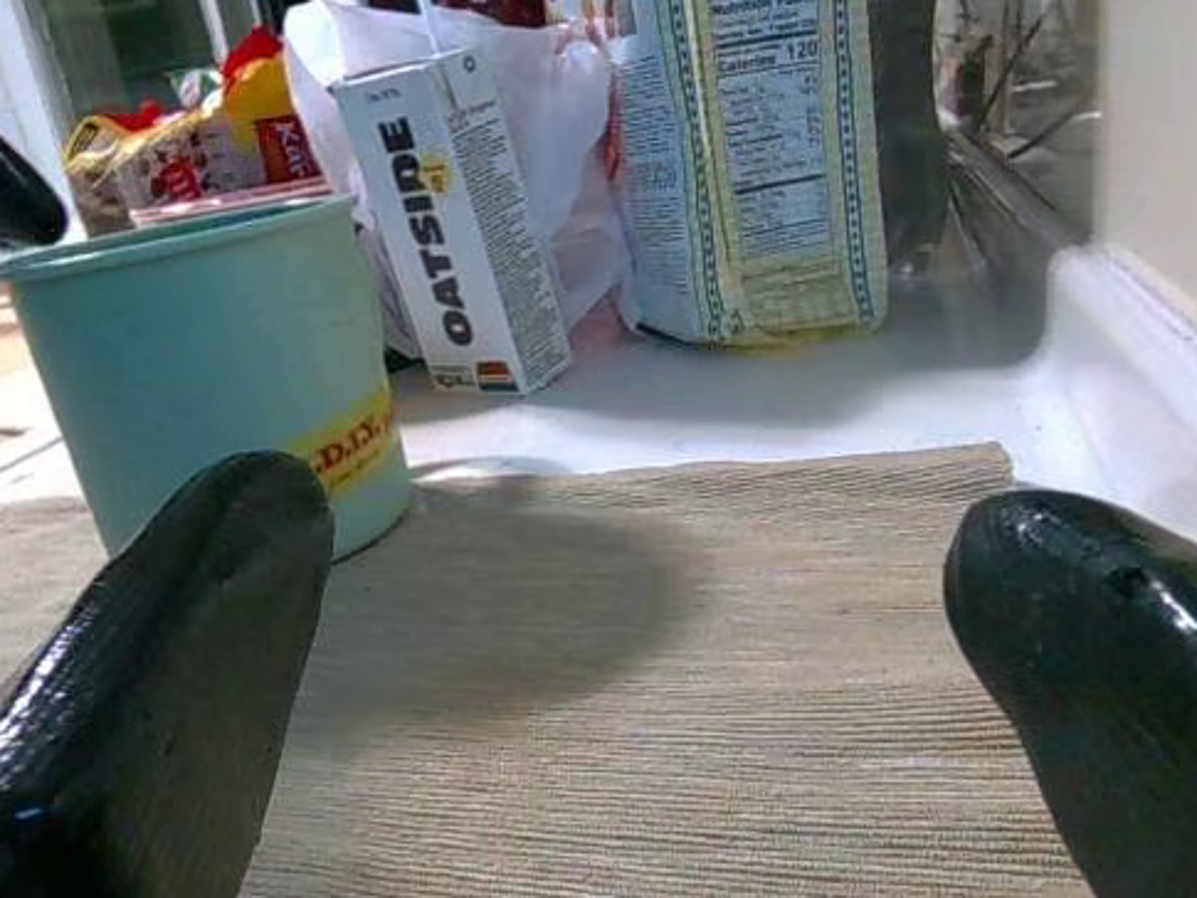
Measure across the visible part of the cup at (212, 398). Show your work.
Actual span ≈ 7.1 cm
Opposite edges: (63, 431), (384, 362)
Apparent span = √((384 − 63)² + (431 − 362)²) = 328 px
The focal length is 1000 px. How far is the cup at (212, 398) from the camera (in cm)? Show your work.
Distance = focal length × actual span ÷ apparent span = 1000 × 7.1 ÷ 328 = 21.6 cm
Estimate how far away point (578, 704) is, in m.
0.158
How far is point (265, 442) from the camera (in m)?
0.213
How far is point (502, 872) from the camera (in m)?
0.125
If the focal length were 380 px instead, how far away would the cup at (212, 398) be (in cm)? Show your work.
Distance = focal length × actual span ÷ apparent span = 380 × 7.1 ÷ 328 = 8.2 cm
